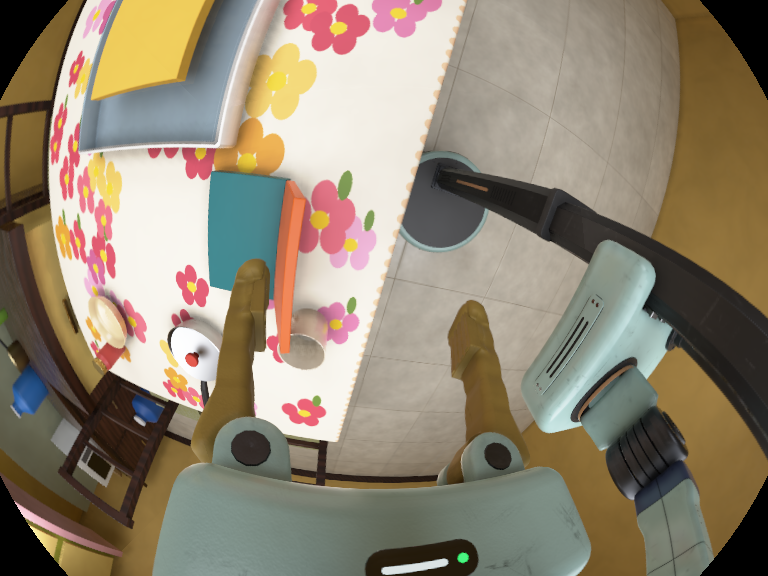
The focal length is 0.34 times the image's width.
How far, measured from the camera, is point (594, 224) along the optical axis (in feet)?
0.807

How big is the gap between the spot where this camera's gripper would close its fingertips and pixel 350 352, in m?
0.450

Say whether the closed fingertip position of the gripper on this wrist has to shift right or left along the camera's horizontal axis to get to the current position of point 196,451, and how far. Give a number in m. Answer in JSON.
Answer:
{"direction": "left", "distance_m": 0.035}

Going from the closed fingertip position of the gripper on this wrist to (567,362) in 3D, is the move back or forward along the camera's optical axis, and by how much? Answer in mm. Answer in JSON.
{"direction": "forward", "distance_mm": 83}

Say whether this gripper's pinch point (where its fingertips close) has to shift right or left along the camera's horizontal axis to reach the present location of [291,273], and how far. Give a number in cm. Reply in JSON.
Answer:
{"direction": "left", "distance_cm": 9.9}

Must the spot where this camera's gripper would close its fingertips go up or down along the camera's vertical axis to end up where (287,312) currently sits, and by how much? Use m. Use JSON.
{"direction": "down", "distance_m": 0.023}

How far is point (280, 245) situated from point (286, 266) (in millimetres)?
84

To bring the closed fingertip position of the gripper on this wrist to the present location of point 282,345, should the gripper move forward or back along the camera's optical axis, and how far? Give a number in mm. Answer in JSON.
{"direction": "forward", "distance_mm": 201}

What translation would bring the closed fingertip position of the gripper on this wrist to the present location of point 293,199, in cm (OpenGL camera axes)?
(-8.5, 10.0, -11.2)

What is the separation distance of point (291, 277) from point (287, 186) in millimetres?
135

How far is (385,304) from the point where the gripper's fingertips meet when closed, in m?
1.259

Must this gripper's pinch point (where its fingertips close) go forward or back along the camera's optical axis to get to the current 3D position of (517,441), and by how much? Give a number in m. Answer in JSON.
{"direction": "back", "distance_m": 0.071}

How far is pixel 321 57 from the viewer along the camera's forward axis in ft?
0.928

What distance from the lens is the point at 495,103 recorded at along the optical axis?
3.010ft

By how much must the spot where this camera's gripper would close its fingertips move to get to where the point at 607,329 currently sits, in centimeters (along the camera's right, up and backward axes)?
(22.3, -3.2, -4.4)

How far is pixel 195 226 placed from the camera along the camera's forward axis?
0.393m

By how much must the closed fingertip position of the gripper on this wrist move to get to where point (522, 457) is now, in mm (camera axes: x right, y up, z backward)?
(52, -44, 76)

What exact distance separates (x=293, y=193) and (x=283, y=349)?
8.36 inches

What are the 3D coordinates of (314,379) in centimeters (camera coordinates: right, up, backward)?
(-17.2, -22.7, -59.6)

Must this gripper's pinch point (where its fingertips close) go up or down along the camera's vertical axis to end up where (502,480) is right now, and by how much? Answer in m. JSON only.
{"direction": "down", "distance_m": 0.034}
